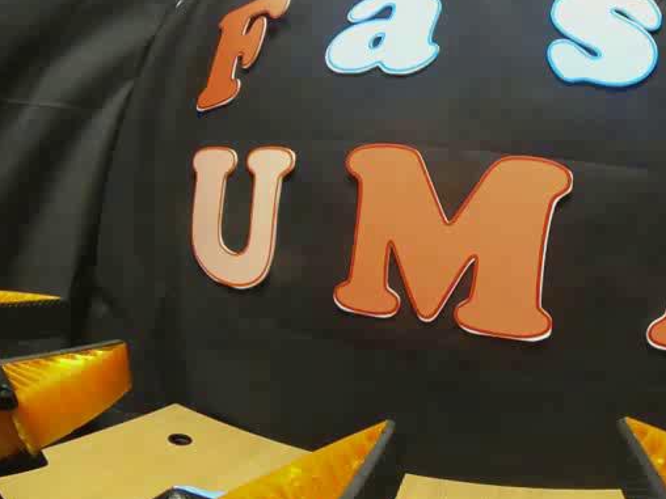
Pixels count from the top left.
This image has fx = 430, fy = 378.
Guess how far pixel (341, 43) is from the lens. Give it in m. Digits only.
0.69
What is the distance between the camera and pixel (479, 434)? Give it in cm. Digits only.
62
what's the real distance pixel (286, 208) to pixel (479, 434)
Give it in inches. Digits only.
21
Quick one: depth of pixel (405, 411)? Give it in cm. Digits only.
67
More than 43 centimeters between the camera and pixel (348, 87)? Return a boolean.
True
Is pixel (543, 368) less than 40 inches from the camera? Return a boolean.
True
